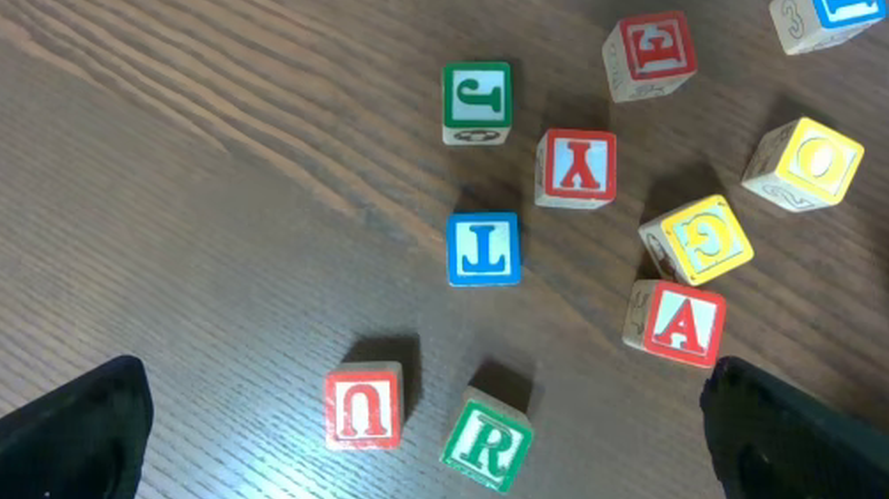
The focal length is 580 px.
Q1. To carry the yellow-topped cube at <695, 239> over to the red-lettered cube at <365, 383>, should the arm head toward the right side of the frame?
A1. no

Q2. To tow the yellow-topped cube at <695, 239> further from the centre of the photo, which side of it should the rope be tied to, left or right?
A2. right

